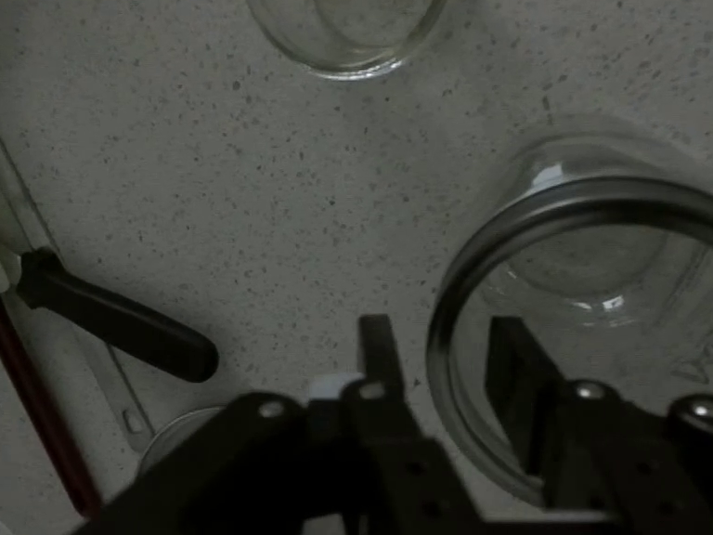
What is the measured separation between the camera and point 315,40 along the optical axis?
323mm

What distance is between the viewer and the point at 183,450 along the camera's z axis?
0.107 m

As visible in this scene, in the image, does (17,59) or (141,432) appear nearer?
(17,59)

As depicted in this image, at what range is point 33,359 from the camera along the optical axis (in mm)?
427

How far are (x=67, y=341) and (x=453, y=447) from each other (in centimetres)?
24.4

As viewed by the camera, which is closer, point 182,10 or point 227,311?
point 182,10

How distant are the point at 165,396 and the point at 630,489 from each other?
0.353 meters

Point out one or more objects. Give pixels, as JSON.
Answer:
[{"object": "dark grey metal ring", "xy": [633, 200]}]

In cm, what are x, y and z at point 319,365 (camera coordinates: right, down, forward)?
(-2.1, 5.5, 37.6)

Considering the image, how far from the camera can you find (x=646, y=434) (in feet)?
0.383

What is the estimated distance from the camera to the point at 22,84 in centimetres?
37.3

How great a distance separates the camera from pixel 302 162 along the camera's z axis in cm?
34.6

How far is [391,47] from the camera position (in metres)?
0.319

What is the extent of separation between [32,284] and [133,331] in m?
0.071

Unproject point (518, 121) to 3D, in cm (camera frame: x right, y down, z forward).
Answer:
(7.2, -6.6, 31.6)

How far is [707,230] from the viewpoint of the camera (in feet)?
0.534

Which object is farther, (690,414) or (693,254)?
(693,254)

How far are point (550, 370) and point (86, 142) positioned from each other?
31.3cm
